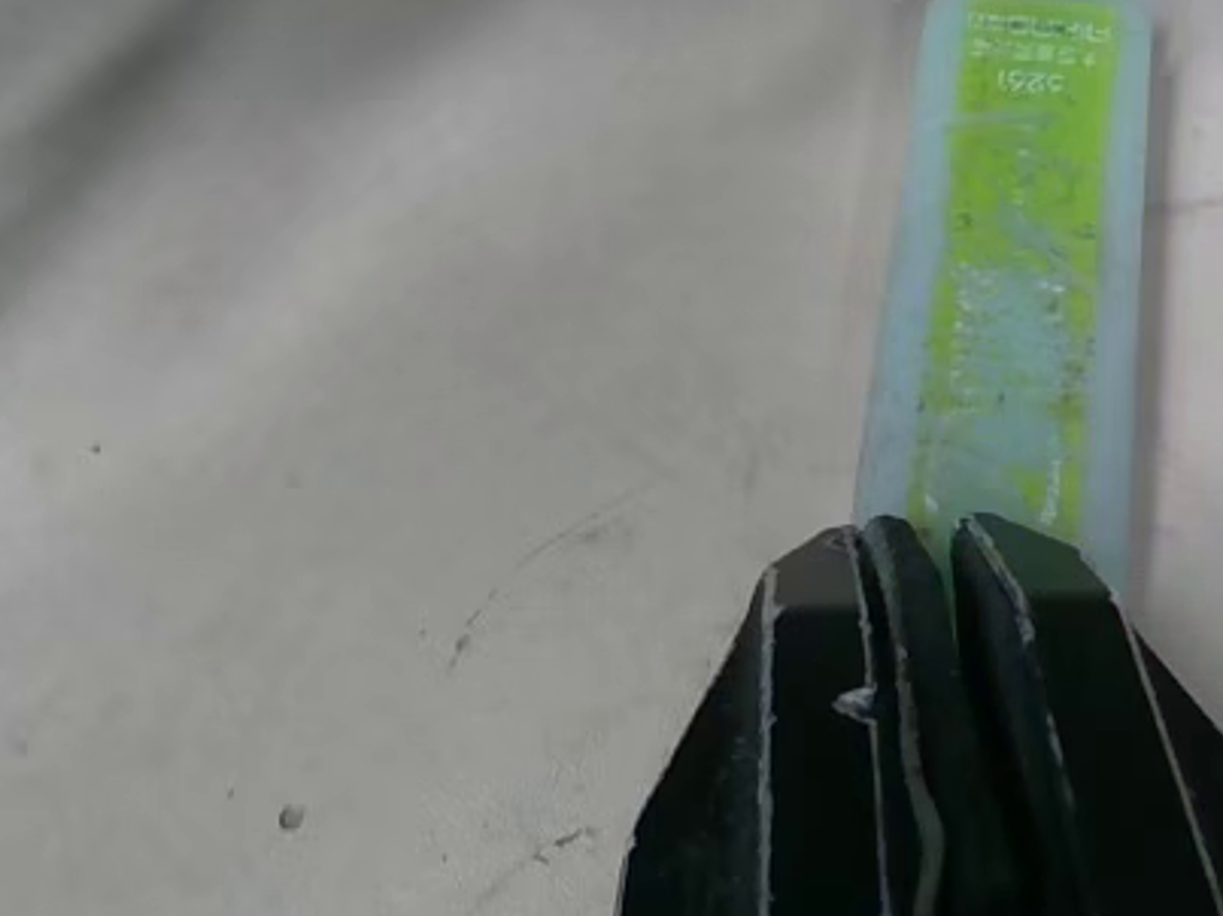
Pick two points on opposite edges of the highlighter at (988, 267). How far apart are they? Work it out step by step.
Actual span ≈ 2.4 cm
Edges: (894, 257), (1141, 284)
Span in pixels = √((1141 − 894)² + (284 − 257)²) = 248 px
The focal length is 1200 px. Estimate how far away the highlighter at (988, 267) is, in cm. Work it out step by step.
Depth = focal length × actual span / span in pixels = 1200 × 2.4 / 248 = 11.6 cm
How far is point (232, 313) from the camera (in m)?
0.128
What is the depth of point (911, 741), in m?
0.068
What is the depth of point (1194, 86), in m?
0.132
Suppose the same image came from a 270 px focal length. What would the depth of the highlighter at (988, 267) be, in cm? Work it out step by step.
Depth = focal length × actual span / span in pixels = 270 × 2.4 / 248 = 2.6 cm
